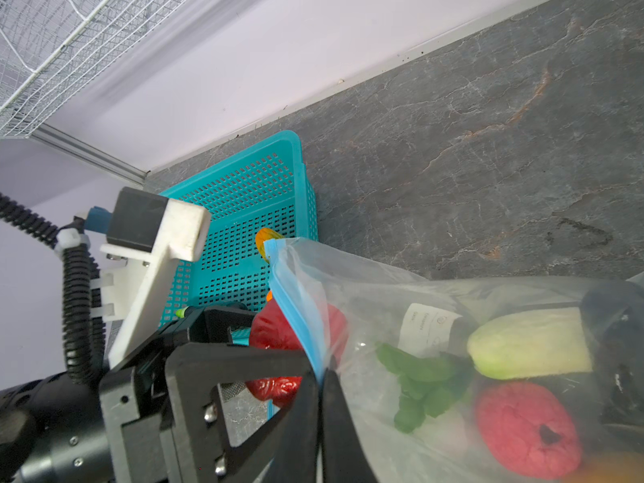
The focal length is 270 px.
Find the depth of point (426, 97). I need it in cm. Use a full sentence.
From the viewpoint of this photo, point (426, 97) is 39.5 cm away.

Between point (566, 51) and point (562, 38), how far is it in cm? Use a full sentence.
Going straight from point (562, 38) to point (566, 51) covers 2.0 cm.

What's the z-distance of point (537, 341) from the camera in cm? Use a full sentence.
The range from the camera to point (537, 341) is 23.7 cm.

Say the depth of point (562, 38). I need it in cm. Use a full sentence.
In this image, the depth of point (562, 38) is roughly 32.6 cm.

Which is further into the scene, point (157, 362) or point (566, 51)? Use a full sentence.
Given point (157, 362) and point (566, 51), the farther one from the lens is point (566, 51).

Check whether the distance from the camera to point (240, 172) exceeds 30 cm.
Yes

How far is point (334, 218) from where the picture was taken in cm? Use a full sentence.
From the viewpoint of this photo, point (334, 218) is 41.8 cm away.

